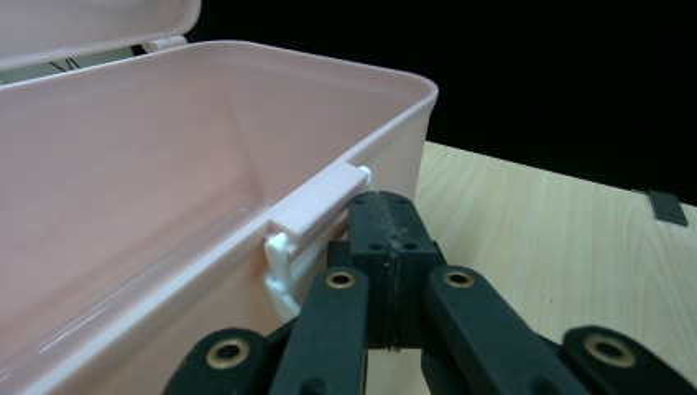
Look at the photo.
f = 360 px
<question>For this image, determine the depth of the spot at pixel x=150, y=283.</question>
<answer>9.0 inches</answer>
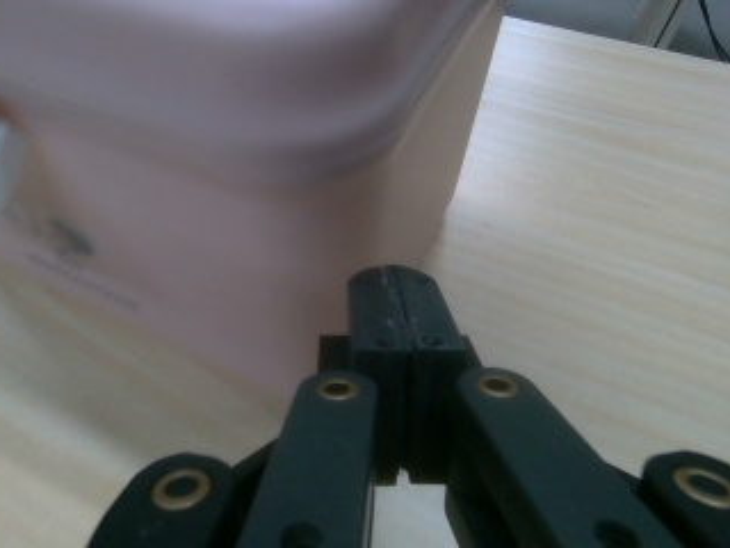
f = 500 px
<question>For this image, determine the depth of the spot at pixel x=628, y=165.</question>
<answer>11.3 inches</answer>
